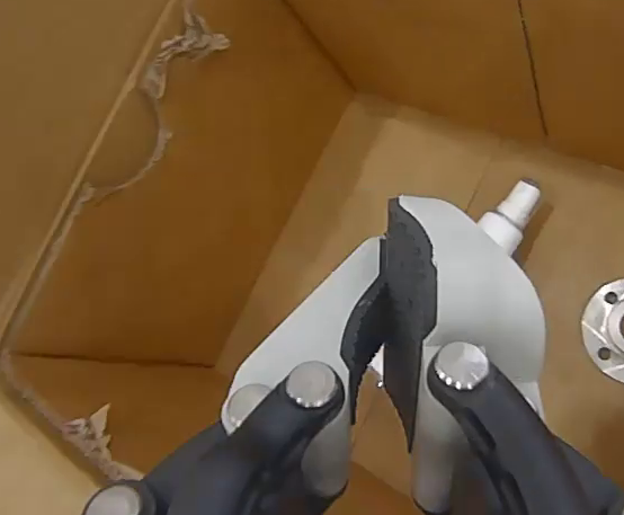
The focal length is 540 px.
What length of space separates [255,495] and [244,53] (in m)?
0.263

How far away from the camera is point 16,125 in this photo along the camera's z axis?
0.770 feet

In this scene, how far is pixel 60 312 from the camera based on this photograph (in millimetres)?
277

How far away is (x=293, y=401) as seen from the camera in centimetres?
8.5

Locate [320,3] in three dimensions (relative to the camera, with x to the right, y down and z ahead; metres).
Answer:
(0.003, -0.133, 0.283)

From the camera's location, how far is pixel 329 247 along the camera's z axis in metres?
0.363

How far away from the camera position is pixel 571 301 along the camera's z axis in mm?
280

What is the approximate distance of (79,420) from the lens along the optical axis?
22.6 centimetres

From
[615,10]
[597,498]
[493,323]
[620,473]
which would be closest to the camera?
[597,498]

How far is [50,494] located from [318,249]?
8.17 inches

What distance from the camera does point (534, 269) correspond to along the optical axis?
295 mm

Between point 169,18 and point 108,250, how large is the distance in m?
0.115

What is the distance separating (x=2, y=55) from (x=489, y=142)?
24.9 centimetres

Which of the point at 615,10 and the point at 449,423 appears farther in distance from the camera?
the point at 615,10

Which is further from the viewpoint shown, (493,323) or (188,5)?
(188,5)

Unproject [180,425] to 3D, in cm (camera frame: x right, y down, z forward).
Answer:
(-6.2, 7.9, 26.9)

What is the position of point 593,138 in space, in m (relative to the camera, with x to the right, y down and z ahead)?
(0.146, -0.063, 0.264)

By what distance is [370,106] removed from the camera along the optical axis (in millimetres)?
370

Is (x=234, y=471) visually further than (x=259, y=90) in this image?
No

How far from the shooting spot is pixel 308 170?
377 millimetres

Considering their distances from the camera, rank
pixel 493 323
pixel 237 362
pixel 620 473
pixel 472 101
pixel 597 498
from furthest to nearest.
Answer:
pixel 237 362 > pixel 472 101 > pixel 620 473 > pixel 493 323 > pixel 597 498

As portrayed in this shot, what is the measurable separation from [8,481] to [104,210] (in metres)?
0.121

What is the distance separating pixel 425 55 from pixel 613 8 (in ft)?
0.393
